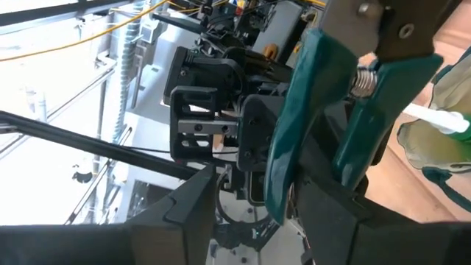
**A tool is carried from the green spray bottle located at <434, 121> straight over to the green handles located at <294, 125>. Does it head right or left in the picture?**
Left

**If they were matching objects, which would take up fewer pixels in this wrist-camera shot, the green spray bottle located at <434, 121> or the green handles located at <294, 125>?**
The green spray bottle

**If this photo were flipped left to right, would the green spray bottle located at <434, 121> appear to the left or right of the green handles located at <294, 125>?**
Left

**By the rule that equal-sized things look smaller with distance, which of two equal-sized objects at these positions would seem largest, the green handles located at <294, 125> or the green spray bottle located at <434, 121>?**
The green handles

